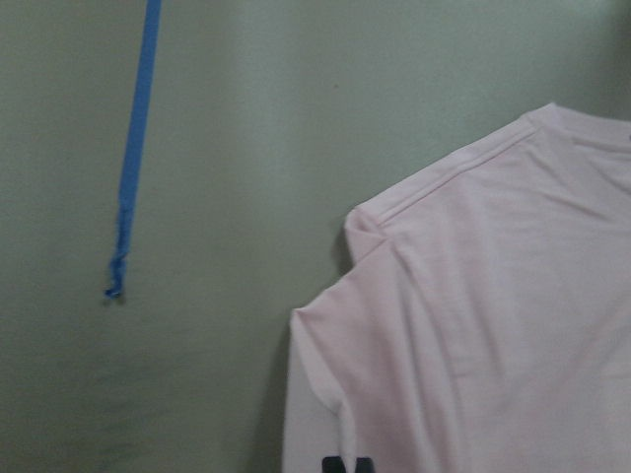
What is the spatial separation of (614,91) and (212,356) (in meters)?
0.313

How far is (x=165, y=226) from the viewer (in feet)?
0.817

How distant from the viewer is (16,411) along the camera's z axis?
20.7 centimetres

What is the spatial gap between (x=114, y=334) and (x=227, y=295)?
0.186ft

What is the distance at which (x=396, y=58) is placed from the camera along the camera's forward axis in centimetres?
31.0

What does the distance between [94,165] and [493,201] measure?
0.231 metres

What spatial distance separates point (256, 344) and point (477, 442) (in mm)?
114

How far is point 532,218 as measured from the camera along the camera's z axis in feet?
0.874

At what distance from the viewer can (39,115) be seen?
27.3 centimetres

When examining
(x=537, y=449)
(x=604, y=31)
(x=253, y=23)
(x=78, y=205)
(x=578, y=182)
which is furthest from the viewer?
(x=604, y=31)

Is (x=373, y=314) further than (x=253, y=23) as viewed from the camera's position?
No

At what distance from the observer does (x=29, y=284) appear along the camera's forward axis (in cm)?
23.1

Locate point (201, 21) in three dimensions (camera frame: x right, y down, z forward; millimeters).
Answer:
(-78, -149, 312)

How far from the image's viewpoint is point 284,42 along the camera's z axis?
30.9cm

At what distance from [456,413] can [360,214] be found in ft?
0.368

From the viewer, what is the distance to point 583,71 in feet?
1.042

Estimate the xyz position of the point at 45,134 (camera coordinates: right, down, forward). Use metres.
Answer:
(-0.158, -0.061, 0.267)

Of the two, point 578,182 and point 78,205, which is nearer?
point 78,205

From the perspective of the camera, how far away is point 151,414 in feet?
0.691

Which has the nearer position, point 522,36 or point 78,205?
point 78,205

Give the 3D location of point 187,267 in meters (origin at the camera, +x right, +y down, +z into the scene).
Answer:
(-0.067, 0.015, 0.240)

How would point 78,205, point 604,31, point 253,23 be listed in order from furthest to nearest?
point 604,31 > point 253,23 > point 78,205

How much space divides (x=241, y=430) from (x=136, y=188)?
0.464ft
